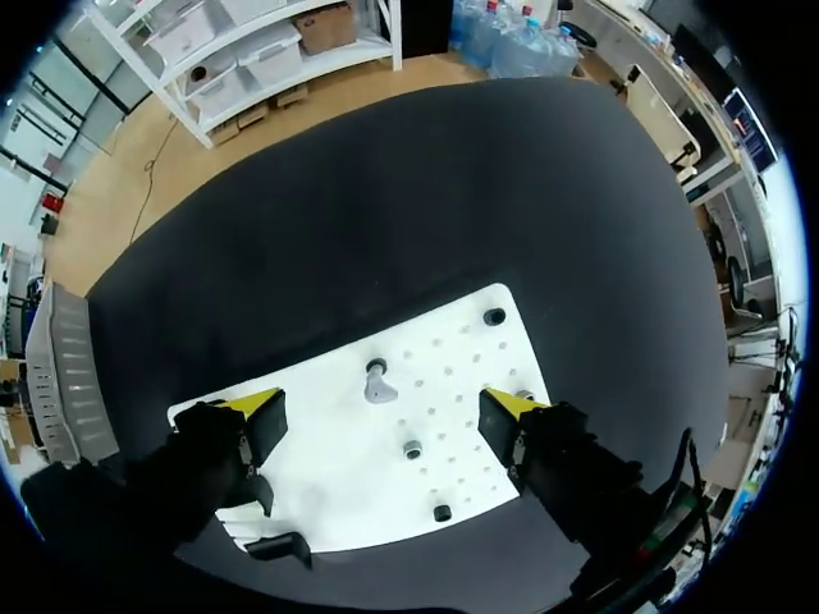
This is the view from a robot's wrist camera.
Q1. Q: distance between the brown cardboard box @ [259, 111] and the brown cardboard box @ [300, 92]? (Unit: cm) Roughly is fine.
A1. about 24 centimeters

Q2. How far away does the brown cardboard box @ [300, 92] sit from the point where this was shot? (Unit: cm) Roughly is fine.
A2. about 106 centimeters

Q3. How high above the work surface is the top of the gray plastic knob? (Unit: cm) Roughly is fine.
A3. about 4 centimeters

